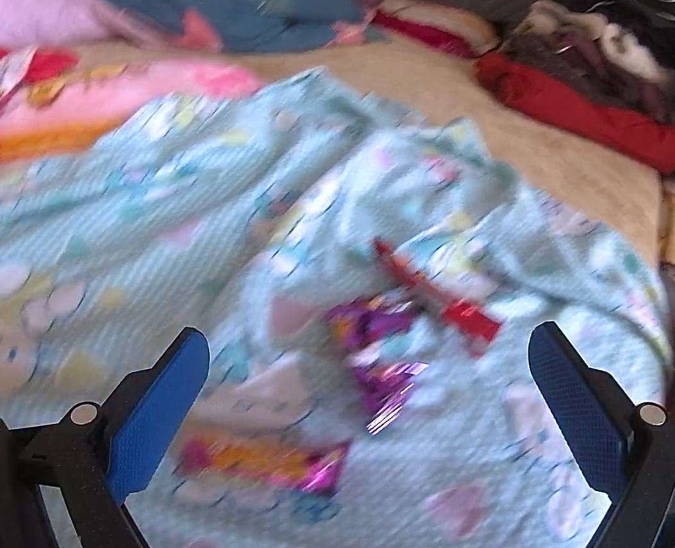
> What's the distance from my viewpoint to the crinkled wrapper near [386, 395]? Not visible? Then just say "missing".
Along the camera's viewing axis, the crinkled wrapper near [386, 395] is 206 millimeters out.
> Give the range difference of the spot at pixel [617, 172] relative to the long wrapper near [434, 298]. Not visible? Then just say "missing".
In this image, the spot at pixel [617, 172] is behind the long wrapper near [434, 298] by roughly 327 millimeters.
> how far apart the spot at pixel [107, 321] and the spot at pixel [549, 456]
The actual distance between the spot at pixel [107, 321] and the spot at pixel [549, 456] is close to 282 millimeters.
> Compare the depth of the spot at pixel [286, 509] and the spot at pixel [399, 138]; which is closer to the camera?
Comparing the spot at pixel [286, 509] with the spot at pixel [399, 138], the nearer to the camera is the spot at pixel [286, 509].
